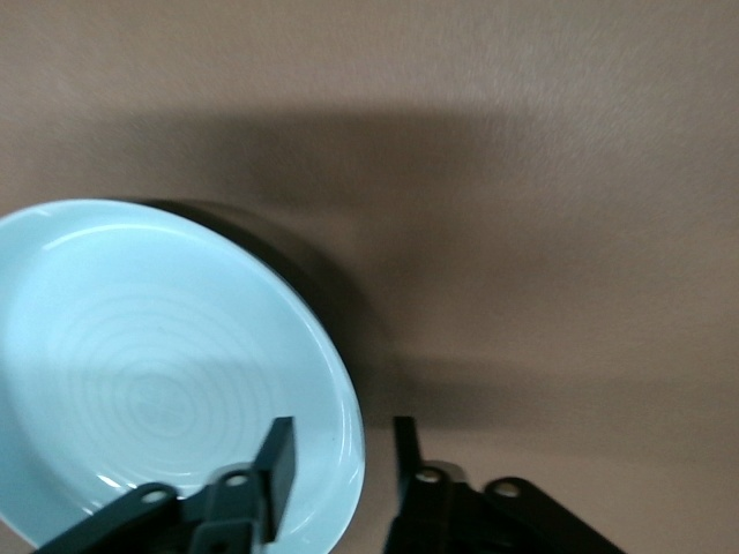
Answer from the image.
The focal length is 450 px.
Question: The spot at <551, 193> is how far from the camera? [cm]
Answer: approx. 14.7 cm

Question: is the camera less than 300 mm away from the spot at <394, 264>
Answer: yes

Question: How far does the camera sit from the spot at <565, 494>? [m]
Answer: approx. 0.181 m

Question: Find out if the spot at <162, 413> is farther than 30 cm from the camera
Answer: no

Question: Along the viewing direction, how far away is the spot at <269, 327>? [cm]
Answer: approx. 17.3 cm

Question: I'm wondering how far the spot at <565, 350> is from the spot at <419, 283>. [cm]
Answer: approx. 5.9 cm

